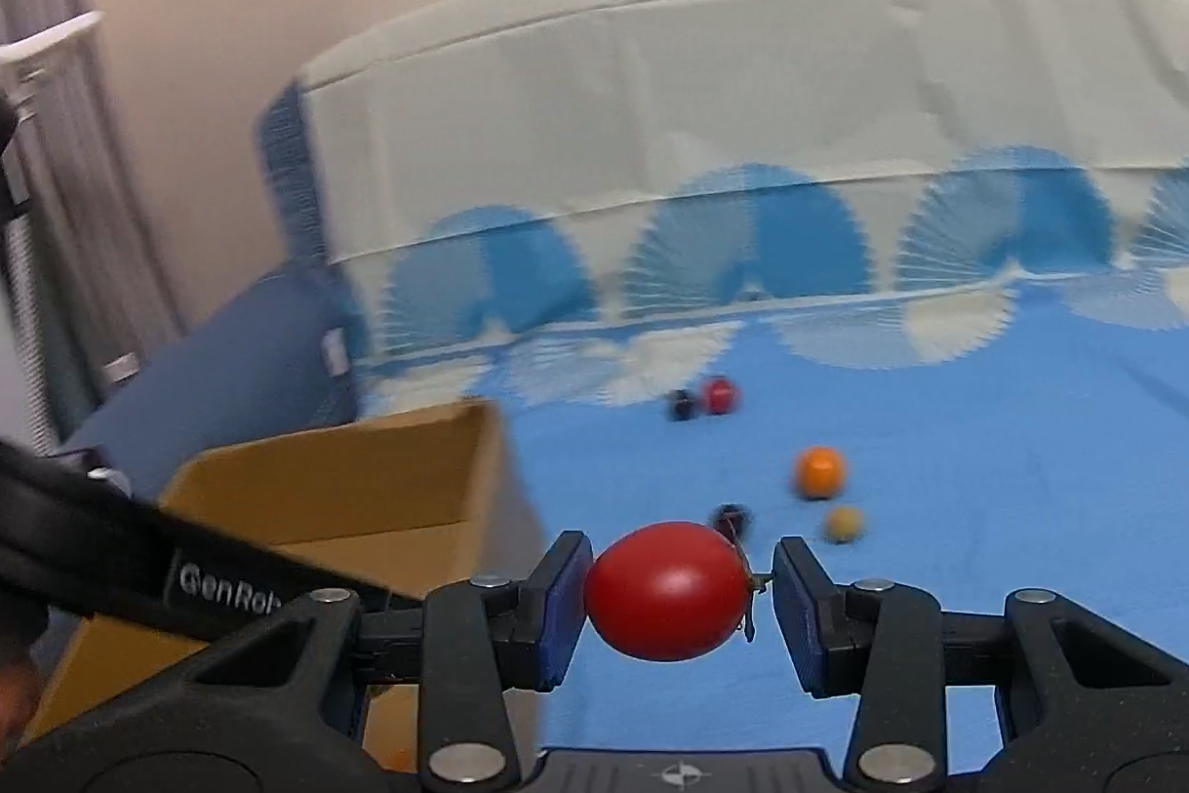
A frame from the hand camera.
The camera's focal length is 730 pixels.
[request] nearer the camera? the cardboard box located at <411, 503> or the red tomato located at <666, 591>
Reply in plain English.
[reply] The red tomato is nearer.
[request] Does the red tomato located at <666, 591> fit in 7 centimeters of space side to side? Yes or no?
[reply] yes
